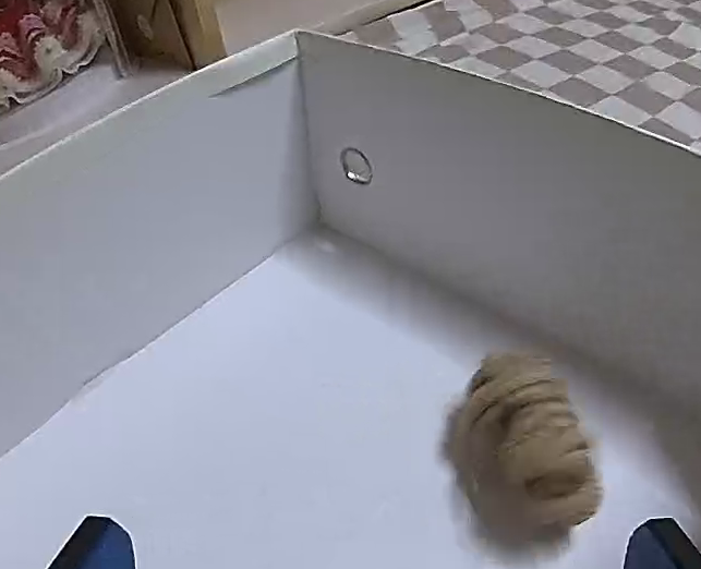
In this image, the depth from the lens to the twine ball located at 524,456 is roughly 21.3 cm.
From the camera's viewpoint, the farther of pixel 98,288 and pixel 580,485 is pixel 98,288.
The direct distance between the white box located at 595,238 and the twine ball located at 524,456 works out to 9.0 cm.
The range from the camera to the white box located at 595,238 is 24.6 cm.
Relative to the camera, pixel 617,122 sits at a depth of 21.6 cm.
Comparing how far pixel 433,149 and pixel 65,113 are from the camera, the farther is pixel 65,113.
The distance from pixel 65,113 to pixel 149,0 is 11.3 cm.
